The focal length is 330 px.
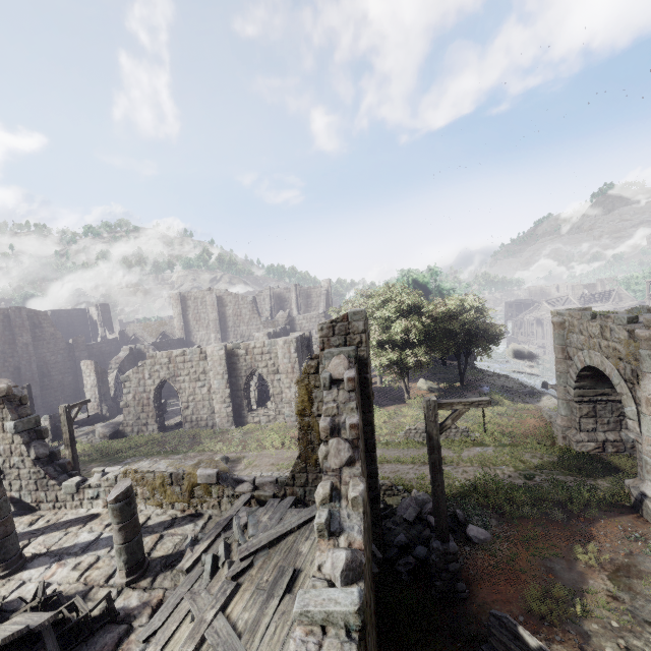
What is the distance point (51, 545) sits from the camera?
30.3 ft

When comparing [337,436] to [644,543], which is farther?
[644,543]

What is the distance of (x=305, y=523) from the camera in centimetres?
755

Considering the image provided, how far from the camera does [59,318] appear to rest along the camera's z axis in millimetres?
46406

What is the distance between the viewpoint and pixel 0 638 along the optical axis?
5.50 metres

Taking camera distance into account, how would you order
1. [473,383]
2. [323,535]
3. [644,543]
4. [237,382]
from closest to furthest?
[323,535], [644,543], [237,382], [473,383]

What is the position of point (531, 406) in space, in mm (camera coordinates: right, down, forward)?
(13230, 5194, 20906)

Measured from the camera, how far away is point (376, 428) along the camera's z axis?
19422mm

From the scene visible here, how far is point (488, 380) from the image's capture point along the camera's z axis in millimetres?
31766

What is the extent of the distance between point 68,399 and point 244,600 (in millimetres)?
44318

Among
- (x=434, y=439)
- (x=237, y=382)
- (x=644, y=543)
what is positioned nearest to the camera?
(x=434, y=439)

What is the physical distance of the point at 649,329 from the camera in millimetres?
9469

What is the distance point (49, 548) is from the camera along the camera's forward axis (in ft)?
29.9

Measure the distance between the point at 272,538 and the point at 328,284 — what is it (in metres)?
44.6

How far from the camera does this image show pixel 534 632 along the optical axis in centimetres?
673

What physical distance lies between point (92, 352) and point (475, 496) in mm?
46025

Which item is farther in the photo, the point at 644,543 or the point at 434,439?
the point at 644,543

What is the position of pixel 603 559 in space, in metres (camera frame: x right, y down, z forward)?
(7.08, 5.97, 8.29)

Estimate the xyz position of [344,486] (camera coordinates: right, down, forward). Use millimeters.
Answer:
(344, 2951, 5957)

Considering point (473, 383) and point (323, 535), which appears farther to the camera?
point (473, 383)

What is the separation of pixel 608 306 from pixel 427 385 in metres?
58.5

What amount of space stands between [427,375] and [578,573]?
28.3 meters

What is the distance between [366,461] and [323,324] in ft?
12.8
